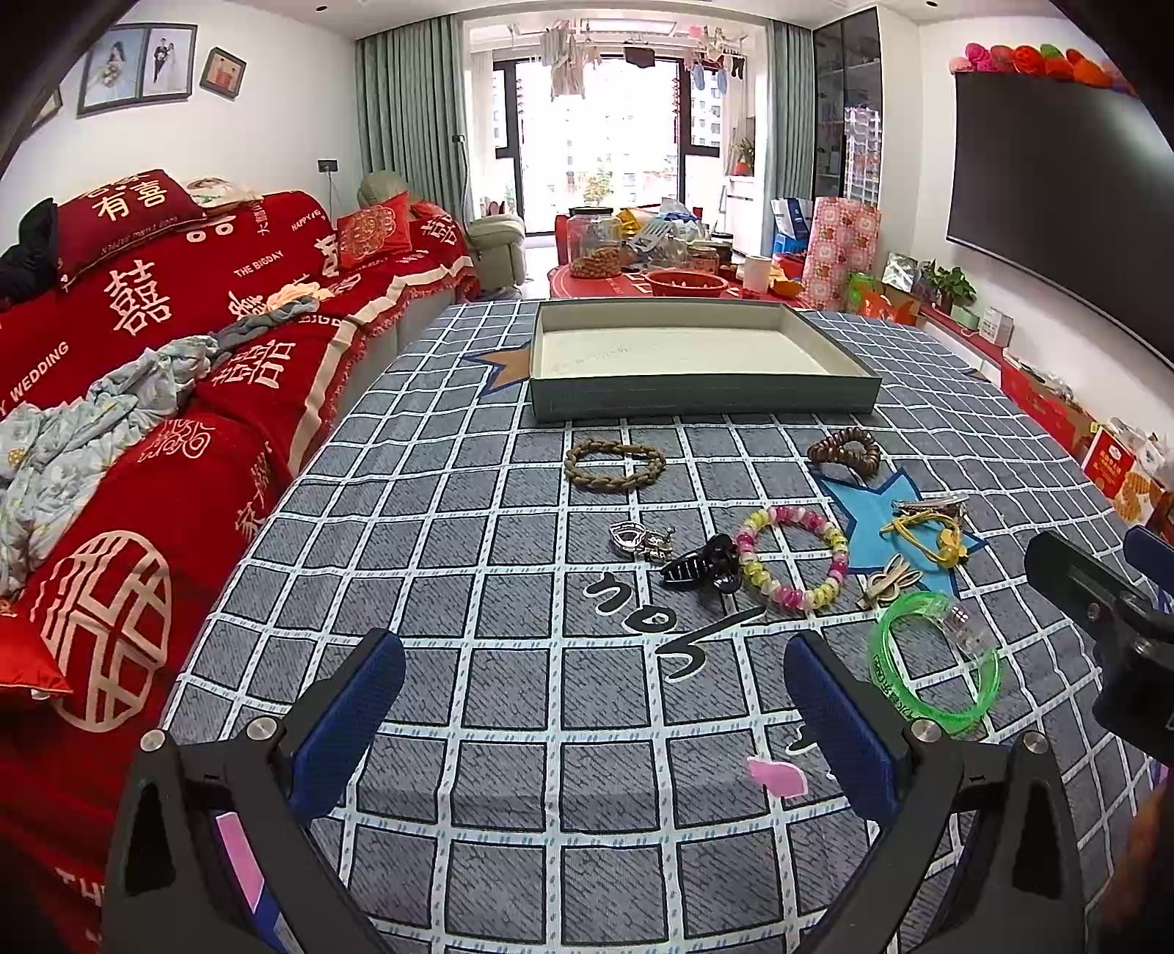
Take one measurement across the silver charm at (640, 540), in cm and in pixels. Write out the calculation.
Actual span ≈ 3.1 cm
Edge pixels: (610, 535), (671, 545)
Apparent span = sqrt((671 - 610)^2 + (545 - 535)^2) = 62 px
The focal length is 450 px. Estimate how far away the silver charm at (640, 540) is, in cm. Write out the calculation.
Distance = focal length * actual span / apparent span = 450 * 3.1 / 62 = 22.5 cm
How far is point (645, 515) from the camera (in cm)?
24.9
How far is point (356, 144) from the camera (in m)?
2.21
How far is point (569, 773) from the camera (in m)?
0.14
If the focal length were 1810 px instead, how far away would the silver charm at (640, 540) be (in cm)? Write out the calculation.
Distance = focal length * actual span / apparent span = 1810 * 3.1 / 62 = 90.5 cm
